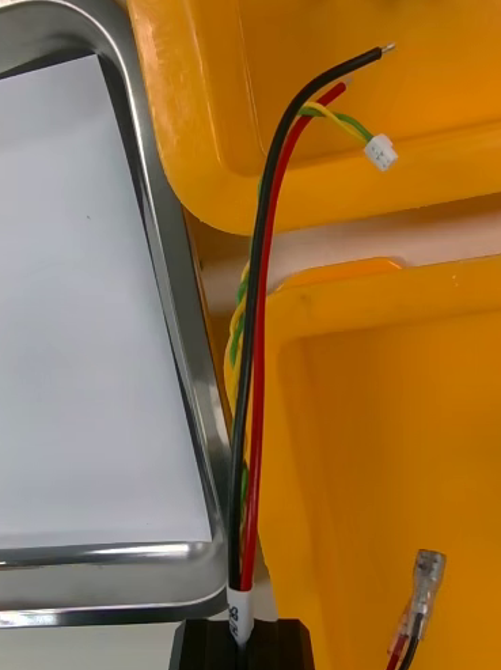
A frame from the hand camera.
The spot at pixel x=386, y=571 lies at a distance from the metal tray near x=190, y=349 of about 5.9 inches.
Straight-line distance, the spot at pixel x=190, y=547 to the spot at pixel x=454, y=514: 4.9 inches.
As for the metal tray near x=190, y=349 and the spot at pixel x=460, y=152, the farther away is the metal tray near x=190, y=349.
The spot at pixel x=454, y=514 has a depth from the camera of 9.4 inches.
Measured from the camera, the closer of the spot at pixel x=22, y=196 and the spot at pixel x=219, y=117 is the spot at pixel x=219, y=117.
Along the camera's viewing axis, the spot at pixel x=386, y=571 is 10.0 inches out.
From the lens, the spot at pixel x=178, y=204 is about 7.3 inches away.
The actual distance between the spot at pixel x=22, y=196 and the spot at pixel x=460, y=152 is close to 6.6 inches.
